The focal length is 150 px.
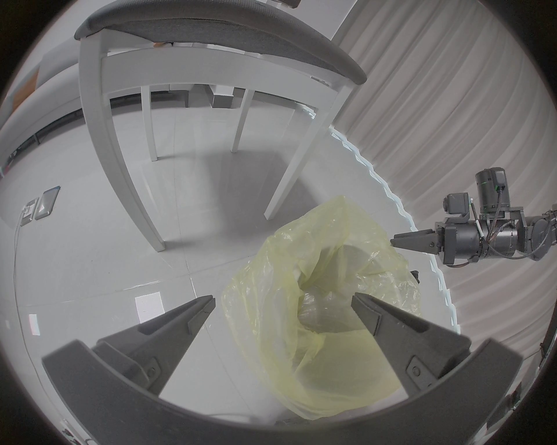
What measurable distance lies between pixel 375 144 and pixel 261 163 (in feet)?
3.82

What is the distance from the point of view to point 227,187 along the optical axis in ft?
1.65

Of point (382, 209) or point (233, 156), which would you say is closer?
point (233, 156)

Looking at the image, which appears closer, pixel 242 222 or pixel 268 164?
pixel 242 222

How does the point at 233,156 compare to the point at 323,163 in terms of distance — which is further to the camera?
the point at 323,163

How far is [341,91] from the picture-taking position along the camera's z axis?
0.608ft

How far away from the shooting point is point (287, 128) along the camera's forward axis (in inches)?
39.72

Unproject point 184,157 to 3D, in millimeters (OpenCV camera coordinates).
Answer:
(-372, -259, 502)

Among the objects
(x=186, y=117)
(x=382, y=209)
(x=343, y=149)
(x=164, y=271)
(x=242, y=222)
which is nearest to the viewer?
(x=164, y=271)

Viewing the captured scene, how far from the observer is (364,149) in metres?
1.21

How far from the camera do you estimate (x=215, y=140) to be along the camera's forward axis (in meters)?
0.63

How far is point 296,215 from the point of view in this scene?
553 mm

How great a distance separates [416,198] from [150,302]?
1.61 meters

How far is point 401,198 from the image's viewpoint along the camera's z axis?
1.09 meters

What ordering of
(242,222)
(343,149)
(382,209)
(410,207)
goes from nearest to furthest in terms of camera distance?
(242,222)
(382,209)
(410,207)
(343,149)

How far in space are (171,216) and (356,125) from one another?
1.64m

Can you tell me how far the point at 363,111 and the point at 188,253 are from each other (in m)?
1.73

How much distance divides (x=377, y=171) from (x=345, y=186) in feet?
2.15

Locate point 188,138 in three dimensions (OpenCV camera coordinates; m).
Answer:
(-0.414, -0.388, 0.567)

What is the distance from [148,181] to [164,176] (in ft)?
0.19

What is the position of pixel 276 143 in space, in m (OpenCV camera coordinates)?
(-0.013, -0.459, 0.802)

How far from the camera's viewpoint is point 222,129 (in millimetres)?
698

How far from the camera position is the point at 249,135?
74.9cm
